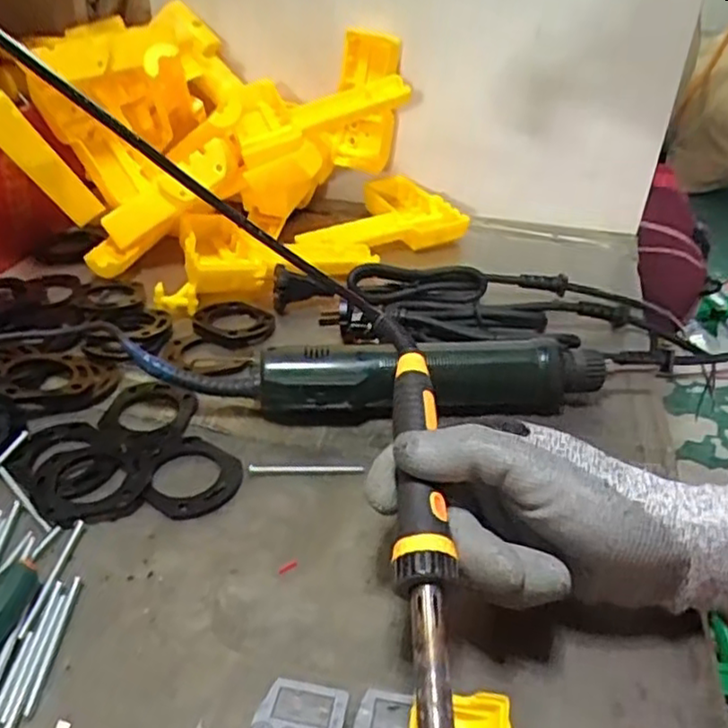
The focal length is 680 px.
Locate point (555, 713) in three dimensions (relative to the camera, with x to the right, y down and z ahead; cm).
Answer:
(7.6, 13.8, 27.0)

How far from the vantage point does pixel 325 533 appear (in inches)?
13.51

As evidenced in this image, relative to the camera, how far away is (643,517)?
0.259 meters

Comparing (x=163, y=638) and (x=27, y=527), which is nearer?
(x=163, y=638)

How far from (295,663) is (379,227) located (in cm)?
41.1

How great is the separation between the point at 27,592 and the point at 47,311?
25.8cm

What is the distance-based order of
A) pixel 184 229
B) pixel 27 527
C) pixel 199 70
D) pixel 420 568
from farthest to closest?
1. pixel 199 70
2. pixel 184 229
3. pixel 27 527
4. pixel 420 568

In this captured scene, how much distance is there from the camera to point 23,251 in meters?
0.591

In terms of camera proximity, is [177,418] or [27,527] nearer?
[27,527]

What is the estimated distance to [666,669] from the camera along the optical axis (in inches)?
11.32

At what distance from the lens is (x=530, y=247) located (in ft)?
2.146

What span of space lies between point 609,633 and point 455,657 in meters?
0.071

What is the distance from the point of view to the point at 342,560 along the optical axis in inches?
12.91

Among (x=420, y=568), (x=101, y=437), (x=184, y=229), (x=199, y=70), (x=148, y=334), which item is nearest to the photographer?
(x=420, y=568)

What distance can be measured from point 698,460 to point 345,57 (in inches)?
47.96

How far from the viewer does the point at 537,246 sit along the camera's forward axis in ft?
2.140

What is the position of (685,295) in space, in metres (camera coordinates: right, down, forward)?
(0.579, -0.124, 1.234)

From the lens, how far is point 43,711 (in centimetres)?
26.6

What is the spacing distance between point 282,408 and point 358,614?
13.8cm

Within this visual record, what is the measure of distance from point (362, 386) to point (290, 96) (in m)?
0.402

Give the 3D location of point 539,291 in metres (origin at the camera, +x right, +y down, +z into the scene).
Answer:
(0.139, -0.057, 0.542)

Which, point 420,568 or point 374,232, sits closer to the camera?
point 420,568

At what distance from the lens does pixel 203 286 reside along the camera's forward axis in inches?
20.32
